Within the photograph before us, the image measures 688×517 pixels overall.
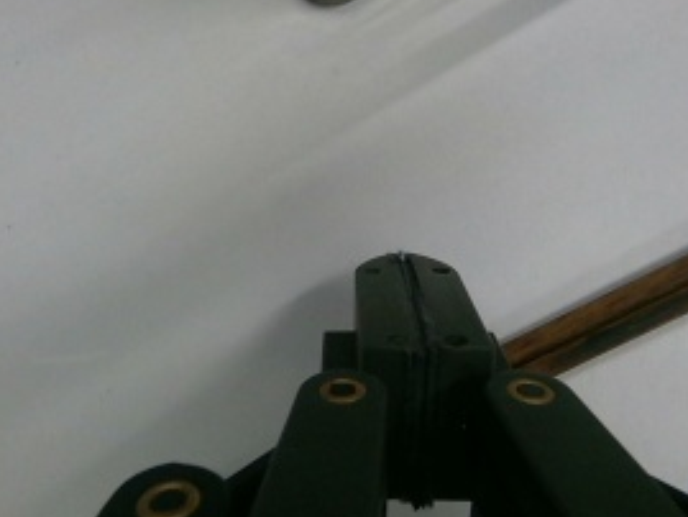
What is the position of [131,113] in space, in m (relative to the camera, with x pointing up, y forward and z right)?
(0.036, 0.138, -0.052)

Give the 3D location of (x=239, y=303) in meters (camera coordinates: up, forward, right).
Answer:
(-0.010, 0.121, -0.023)

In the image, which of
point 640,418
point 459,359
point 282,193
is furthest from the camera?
point 282,193

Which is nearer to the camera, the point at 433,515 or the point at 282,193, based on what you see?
the point at 433,515

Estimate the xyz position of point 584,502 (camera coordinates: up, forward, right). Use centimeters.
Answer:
(-2.3, 5.2, 2.3)

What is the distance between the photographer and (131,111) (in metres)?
0.138

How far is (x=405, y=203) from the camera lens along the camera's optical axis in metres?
0.127

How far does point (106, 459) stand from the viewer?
11.1cm

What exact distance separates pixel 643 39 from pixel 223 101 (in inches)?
4.19

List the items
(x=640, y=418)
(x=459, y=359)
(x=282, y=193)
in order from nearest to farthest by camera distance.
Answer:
(x=459, y=359) < (x=640, y=418) < (x=282, y=193)

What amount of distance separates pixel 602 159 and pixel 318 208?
0.067 meters

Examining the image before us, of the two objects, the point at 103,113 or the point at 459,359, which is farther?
the point at 103,113

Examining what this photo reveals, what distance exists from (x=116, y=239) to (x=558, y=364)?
0.330ft

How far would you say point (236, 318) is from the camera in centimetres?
11.9

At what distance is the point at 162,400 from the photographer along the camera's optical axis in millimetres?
114

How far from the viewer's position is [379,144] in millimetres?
132

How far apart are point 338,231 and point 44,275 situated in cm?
6.7

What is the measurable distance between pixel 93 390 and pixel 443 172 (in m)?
0.090

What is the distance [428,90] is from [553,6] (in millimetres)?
42

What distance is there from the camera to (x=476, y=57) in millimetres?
139

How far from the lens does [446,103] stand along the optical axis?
0.443 ft

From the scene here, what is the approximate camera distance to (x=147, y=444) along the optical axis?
0.111 meters

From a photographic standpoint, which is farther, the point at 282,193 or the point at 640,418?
the point at 282,193
